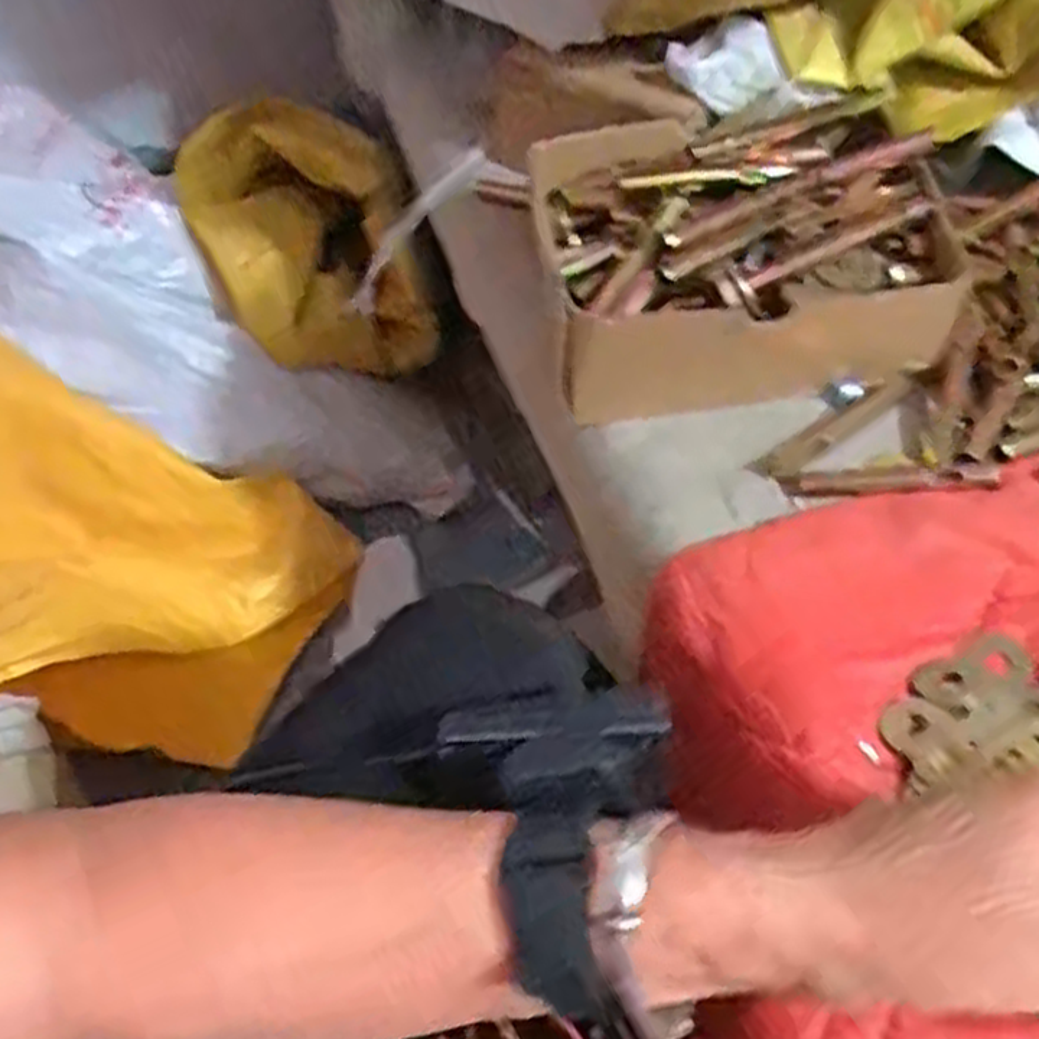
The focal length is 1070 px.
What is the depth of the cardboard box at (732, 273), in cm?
53.1
